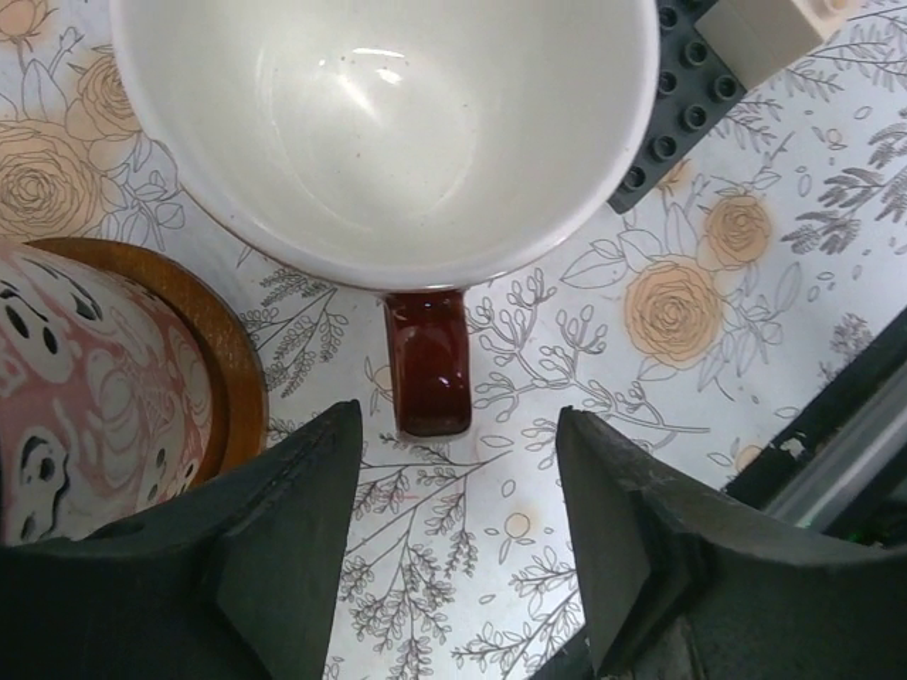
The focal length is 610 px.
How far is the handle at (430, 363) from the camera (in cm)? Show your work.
Actual span ≈ 1.7 cm
Endpoints: (391, 367), (468, 361)
Apparent span = √((468 - 391)² + (367 - 361)²) = 77 px
Depth = focal length × actual span / apparent span = 610 × 1.7 / 77 = 13.5 cm
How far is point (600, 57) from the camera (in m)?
0.142
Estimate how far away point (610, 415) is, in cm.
22.2
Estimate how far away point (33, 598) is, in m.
0.042
